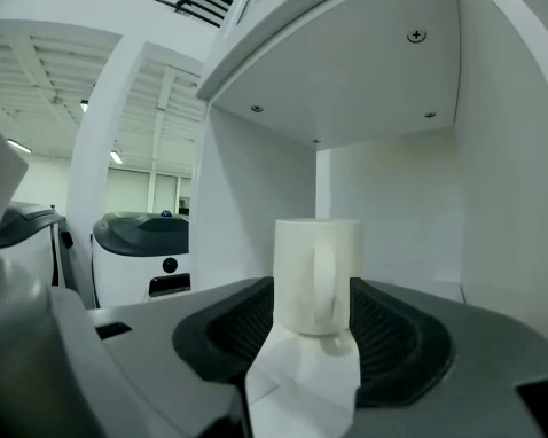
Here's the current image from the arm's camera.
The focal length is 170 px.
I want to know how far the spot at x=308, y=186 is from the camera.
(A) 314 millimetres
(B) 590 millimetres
(A)

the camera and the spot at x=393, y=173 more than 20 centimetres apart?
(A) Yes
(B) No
(A)

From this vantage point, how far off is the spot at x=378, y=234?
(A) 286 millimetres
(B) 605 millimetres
(A)

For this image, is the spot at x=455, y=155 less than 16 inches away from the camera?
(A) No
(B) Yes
(B)

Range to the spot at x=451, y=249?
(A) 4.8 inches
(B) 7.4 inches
(B)

